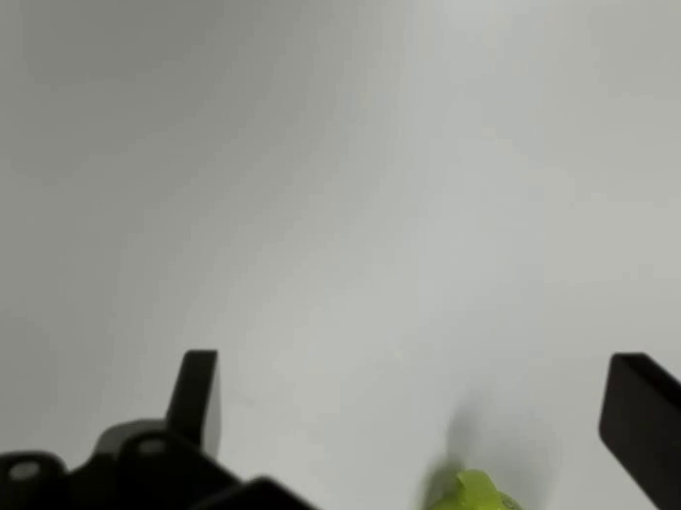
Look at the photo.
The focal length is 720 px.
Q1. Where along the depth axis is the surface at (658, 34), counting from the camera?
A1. In camera coordinates, the surface at (658, 34) has a depth of 45.8cm.

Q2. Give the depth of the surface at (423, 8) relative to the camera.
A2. In this image, the depth of the surface at (423, 8) is roughly 44.0cm.

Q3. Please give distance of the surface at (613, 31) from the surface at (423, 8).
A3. Taking depth into account, the surface at (613, 31) and the surface at (423, 8) are 11.6cm apart.

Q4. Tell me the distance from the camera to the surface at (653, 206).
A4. In this image, the depth of the surface at (653, 206) is roughly 48.0cm.

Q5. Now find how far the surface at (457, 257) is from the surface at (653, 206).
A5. The distance of the surface at (653, 206) from the surface at (457, 257) is about 12.8cm.

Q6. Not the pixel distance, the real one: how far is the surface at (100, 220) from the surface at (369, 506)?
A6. Between the surface at (100, 220) and the surface at (369, 506), the distance is 27.1cm.

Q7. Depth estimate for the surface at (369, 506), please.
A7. From the viewpoint of this photo, the surface at (369, 506) is 50.5cm away.

